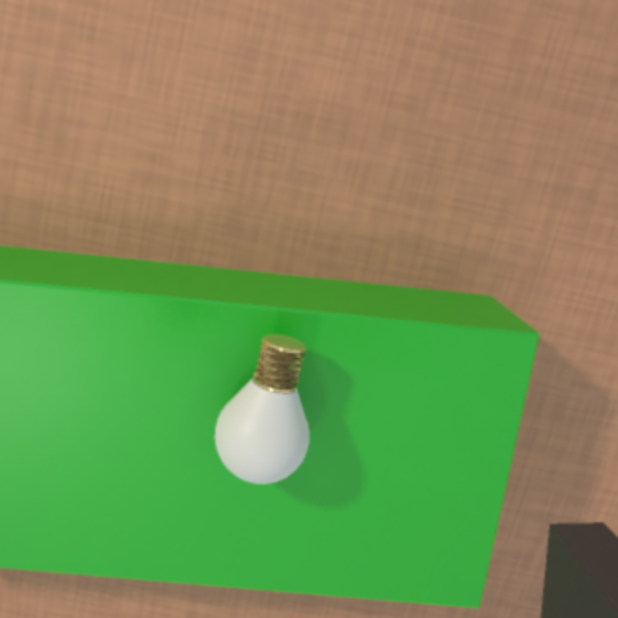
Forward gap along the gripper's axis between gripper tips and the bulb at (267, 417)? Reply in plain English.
Depth-wise, along the approach, the bulb at (267, 417) lies in front of the fingers by 7.0 centimeters.
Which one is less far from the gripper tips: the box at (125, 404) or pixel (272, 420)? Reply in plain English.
Of the two candidates, the box at (125, 404) and pixel (272, 420), the one nearest the TCP is pixel (272, 420).
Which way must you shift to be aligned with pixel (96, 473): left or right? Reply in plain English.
Relative to the end effector, pixel (96, 473) falls on the left.
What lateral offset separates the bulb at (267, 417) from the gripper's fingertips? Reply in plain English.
Relative to the jaws, the side-to-side position of the bulb at (267, 417) is 0.5 centimeters right.
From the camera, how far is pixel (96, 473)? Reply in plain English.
Relative to the camera, pixel (96, 473) sits at a depth of 21.6 centimeters.
